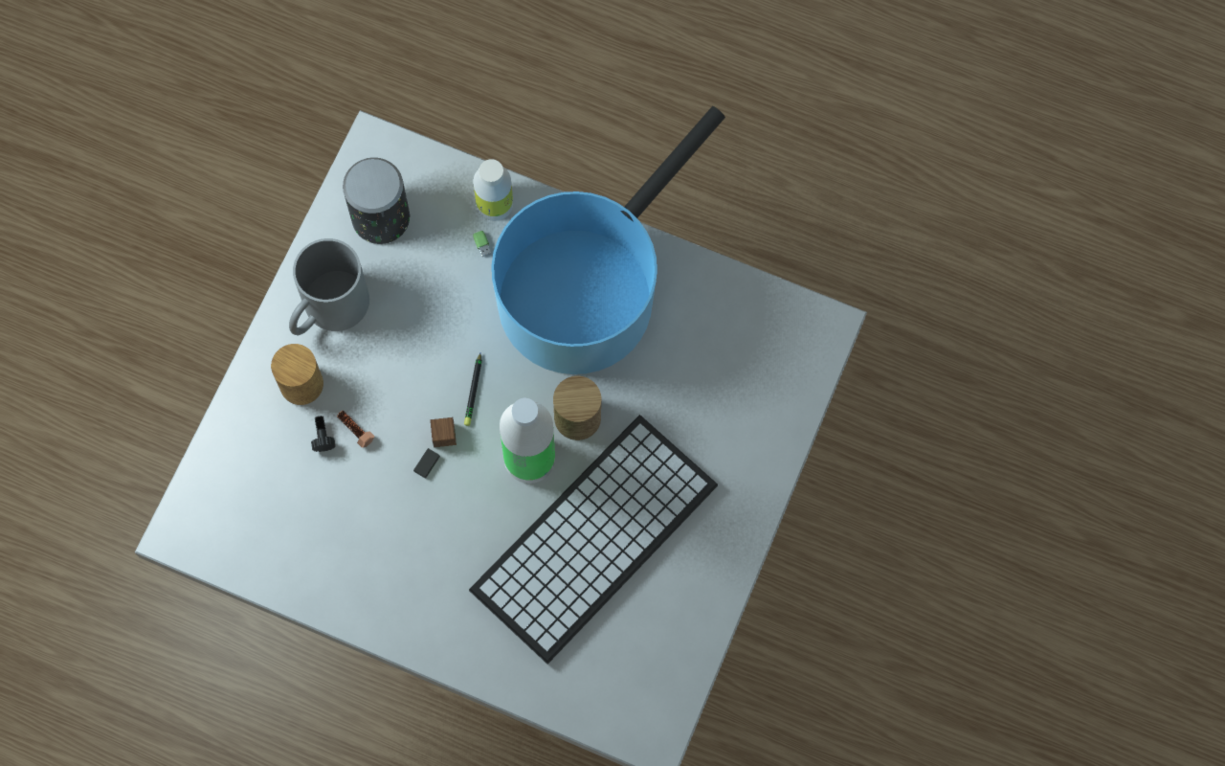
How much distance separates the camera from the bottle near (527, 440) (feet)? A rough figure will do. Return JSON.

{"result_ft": 8}

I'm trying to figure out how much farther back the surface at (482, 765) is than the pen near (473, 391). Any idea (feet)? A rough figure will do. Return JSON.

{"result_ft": 2}

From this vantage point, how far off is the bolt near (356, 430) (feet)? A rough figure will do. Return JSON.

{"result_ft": 9}

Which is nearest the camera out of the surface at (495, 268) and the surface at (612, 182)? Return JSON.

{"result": "surface at (495, 268)"}

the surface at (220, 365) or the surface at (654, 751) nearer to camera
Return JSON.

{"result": "surface at (654, 751)"}

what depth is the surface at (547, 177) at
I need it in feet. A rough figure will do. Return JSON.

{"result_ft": 12}

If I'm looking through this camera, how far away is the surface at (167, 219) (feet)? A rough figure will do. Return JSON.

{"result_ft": 12}

